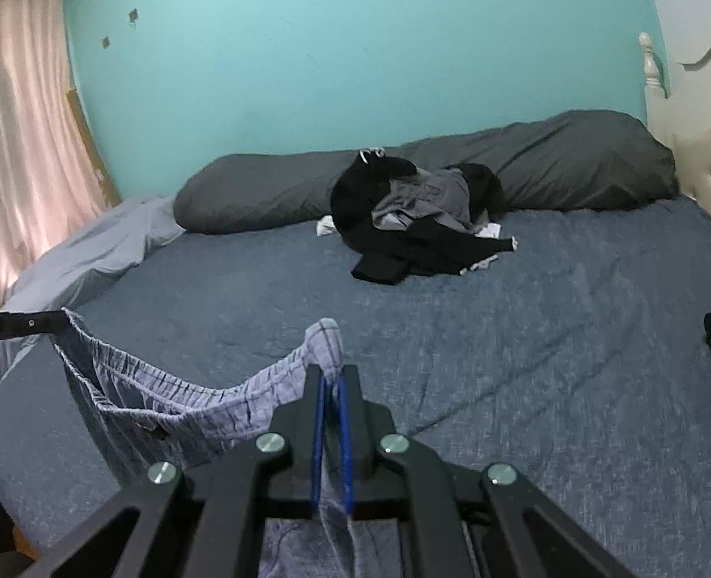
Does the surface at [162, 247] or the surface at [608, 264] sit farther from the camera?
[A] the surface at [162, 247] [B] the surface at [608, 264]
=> A
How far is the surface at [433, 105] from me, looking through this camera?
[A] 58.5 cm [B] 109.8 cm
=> B
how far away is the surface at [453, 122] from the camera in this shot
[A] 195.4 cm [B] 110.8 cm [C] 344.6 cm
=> B
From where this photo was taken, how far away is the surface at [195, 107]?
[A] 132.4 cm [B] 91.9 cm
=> A
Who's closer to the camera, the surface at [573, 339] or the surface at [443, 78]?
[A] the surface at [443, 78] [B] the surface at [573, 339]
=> B
